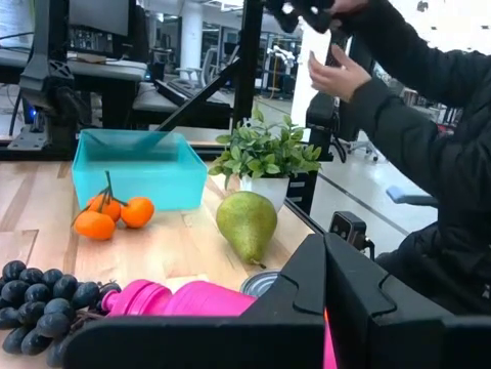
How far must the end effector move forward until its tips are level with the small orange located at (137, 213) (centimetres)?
30.1

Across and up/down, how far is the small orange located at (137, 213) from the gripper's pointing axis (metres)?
0.217 left / 0.126 down

